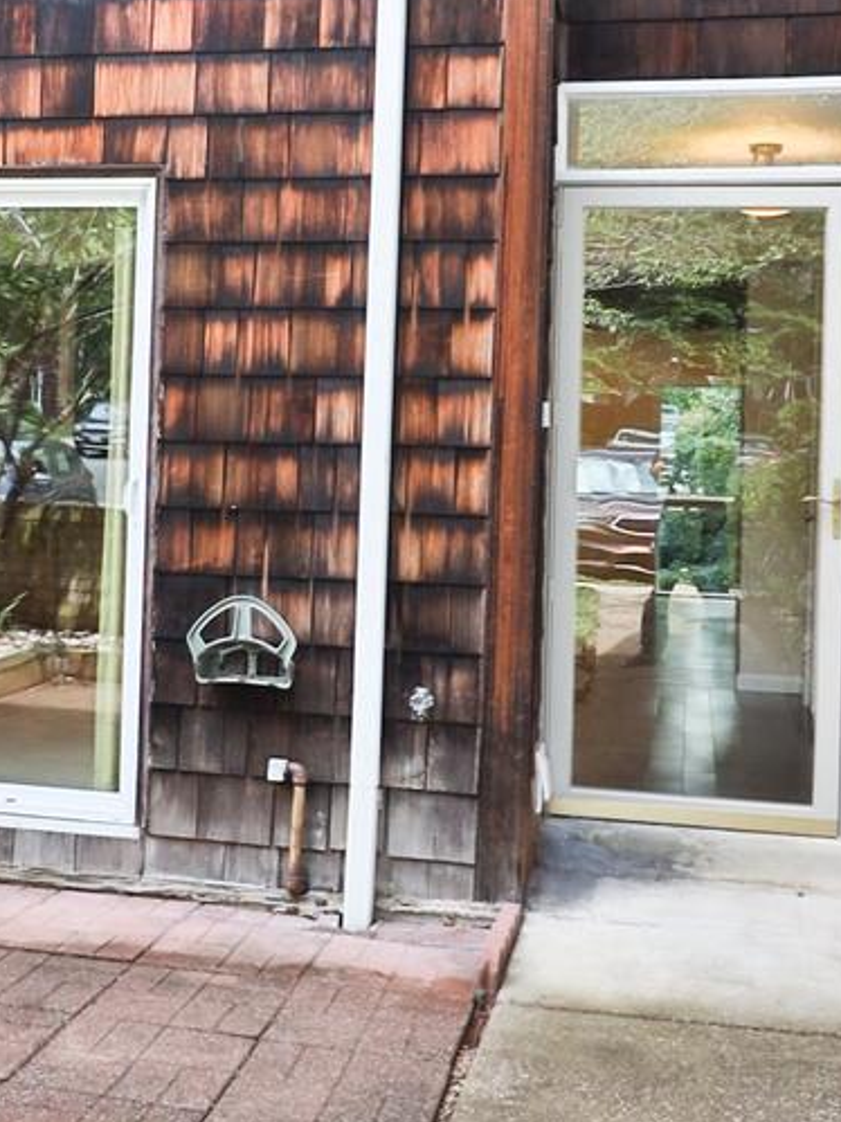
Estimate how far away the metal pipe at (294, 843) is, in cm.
450.4
